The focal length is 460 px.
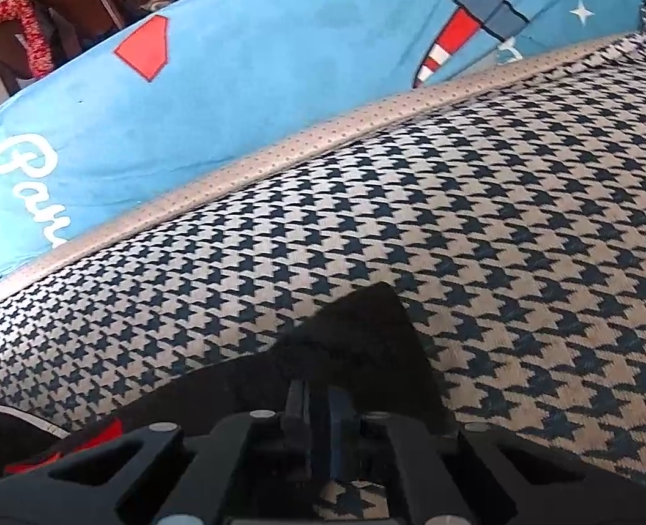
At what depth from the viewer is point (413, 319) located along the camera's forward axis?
9.71 inches

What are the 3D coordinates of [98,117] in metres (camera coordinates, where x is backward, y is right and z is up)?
(-0.397, -0.220, 0.146)

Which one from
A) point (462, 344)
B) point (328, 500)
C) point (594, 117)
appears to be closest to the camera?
point (328, 500)

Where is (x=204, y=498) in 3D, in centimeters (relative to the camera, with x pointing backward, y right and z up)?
(-6.0, -1.8, -3.5)

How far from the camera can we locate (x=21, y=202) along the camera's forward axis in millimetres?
422

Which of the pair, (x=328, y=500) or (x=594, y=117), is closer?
(x=328, y=500)

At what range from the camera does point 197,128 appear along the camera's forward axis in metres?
0.410

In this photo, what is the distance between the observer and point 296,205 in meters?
0.352

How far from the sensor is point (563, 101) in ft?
1.101

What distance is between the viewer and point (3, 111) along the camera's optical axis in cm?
39.7

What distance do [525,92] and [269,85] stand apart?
0.236 m

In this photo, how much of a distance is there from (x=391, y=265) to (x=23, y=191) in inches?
15.81

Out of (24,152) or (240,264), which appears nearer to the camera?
(240,264)

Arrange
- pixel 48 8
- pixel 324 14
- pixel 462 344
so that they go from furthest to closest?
pixel 48 8 → pixel 324 14 → pixel 462 344

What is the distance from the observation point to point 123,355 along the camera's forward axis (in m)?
0.307

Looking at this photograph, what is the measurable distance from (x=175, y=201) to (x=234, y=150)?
7.4 centimetres

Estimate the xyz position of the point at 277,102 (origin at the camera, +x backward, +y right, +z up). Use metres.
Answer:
(-0.404, -0.041, 0.148)

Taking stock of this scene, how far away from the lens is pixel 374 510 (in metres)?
0.182

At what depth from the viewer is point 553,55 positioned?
0.381 meters

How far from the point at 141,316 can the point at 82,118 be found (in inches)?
8.76

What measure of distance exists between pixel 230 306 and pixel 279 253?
52mm

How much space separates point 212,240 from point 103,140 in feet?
0.568

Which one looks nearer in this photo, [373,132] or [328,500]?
[328,500]
